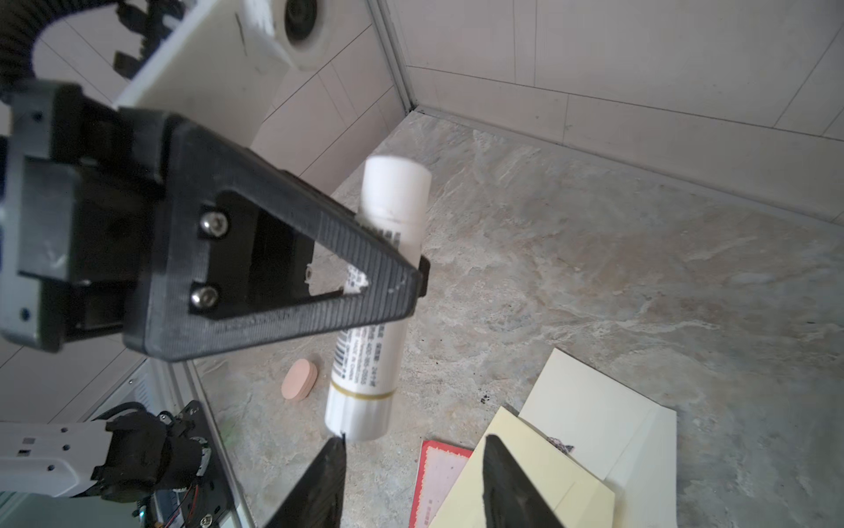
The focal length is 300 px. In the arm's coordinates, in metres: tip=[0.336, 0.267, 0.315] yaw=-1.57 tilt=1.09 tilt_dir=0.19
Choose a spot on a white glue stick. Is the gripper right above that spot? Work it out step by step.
White glue stick: pixel (394, 196)
Spot straight below the gripper: (493, 484)
Gap right in the picture ~ 0.011 m (measured parallel to the ground, though from here the point appears left of the landing spot)
Gap up in the picture ~ 0.067 m
Picture right, in the arm's axes = (cos(yaw), sin(yaw)) = (cos(-1.57), sin(-1.57)) = (0.001, -1.000)
Picture up, in the arm's axes = (-sin(yaw), cos(yaw)) = (1.000, 0.001)
Move = gap right * picture right + gap up * picture up = 0.011 * (0.001, -1.000) + 0.067 * (1.000, 0.001) = (0.067, -0.011) m
Goal = tip + move = (0.336, 0.267) + (0.067, -0.011) = (0.403, 0.256) m
Distance to move = sqrt(0.067**2 + (-0.011)**2) = 0.068 m
Lined up (within 0.02 m)? 0.068 >= 0.02, so no
